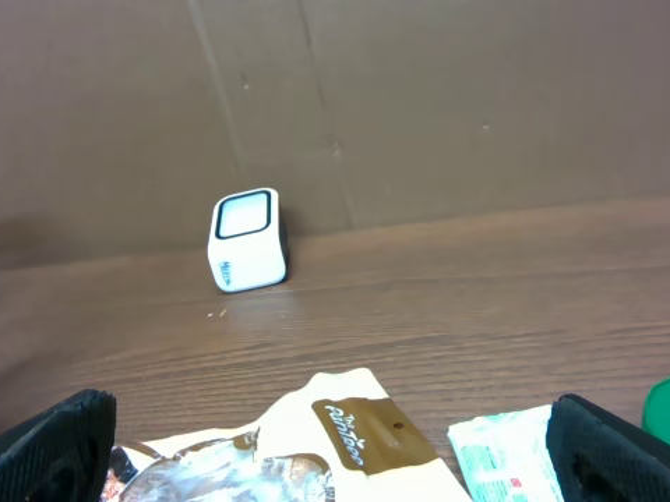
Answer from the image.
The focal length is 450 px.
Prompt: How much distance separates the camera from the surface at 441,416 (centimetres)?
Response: about 31.7 cm

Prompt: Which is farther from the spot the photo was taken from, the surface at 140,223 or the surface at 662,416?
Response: the surface at 140,223

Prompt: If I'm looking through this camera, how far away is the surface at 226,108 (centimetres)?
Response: about 61.5 cm

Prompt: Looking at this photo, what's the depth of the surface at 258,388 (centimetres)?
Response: about 38.7 cm

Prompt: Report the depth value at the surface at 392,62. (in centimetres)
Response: about 53.9 cm

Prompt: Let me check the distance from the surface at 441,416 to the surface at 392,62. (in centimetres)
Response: about 40.8 cm

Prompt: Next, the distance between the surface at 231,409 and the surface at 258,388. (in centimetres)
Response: about 2.9 cm

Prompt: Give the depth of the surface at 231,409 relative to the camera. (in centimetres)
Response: about 37.2 cm

